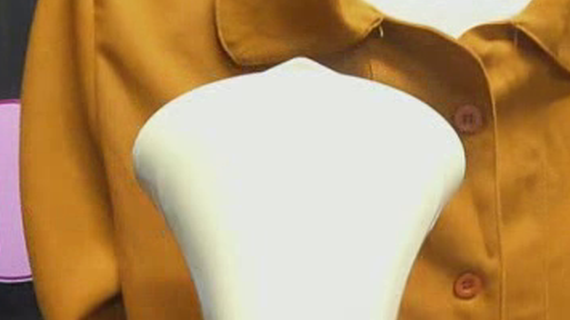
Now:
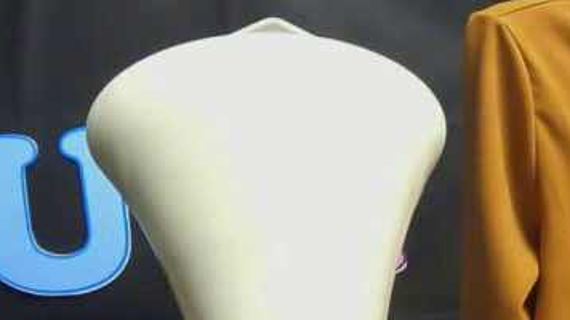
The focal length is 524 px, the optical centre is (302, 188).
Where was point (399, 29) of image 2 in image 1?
out of view
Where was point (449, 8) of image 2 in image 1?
out of view
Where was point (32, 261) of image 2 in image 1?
out of view
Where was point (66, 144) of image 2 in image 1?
out of view
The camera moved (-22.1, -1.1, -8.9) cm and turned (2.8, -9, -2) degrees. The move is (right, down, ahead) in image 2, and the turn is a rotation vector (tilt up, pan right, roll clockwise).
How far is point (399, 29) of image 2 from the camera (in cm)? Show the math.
Same point in image 1: out of view, so can't triangulate
Depth ≈ 87.5 cm
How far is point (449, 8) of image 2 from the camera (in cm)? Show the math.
Same point in image 1: out of view, so can't triangulate
Depth ≈ 89.0 cm
